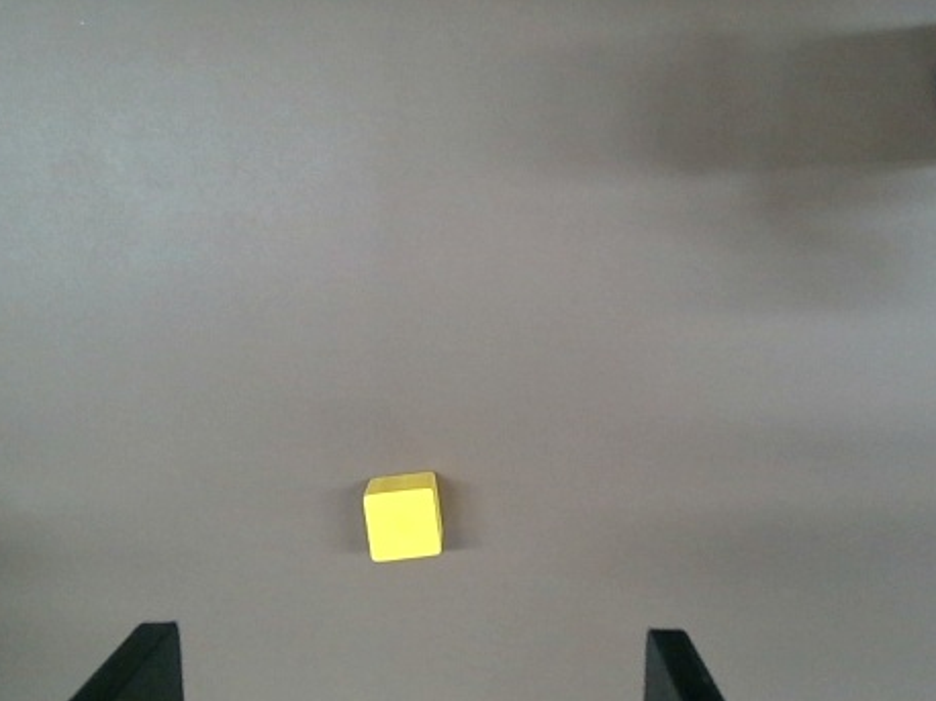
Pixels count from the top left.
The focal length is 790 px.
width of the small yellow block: 5.3 cm.
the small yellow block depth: 55.3 cm.
